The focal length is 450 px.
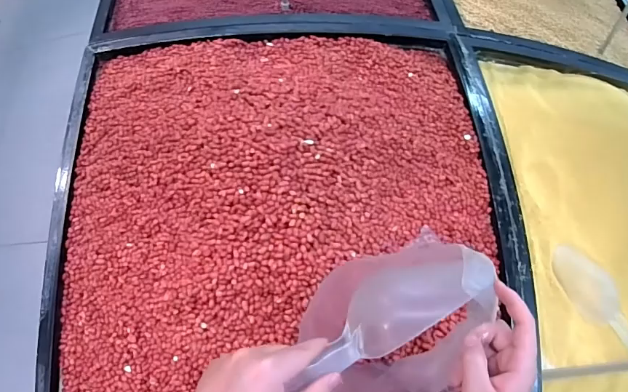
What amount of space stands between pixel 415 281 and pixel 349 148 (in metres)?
0.346

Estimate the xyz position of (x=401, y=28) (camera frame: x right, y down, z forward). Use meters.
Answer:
(0.197, -0.360, 0.903)

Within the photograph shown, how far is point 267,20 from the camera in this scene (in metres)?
0.920

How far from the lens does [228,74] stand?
31.59 inches

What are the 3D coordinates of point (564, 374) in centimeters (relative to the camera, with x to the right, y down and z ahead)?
(47.8, 28.3, 68.5)

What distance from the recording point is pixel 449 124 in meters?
0.820

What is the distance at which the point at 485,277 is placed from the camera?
42.1 centimetres

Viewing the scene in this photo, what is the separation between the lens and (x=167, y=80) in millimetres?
806

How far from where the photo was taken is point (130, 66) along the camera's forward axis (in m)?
0.843

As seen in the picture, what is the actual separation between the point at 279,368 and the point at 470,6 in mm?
1009

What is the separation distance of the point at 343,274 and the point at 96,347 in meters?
0.438

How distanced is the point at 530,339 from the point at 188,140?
56.8 centimetres

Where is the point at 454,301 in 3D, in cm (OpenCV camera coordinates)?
(13.4, 9.1, 40.0)

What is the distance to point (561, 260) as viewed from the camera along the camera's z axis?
2.312ft

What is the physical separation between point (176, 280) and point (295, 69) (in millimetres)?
450

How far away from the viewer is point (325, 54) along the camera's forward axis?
0.868 m

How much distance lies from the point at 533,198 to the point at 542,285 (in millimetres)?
162

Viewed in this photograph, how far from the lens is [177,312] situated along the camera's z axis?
2.043 ft
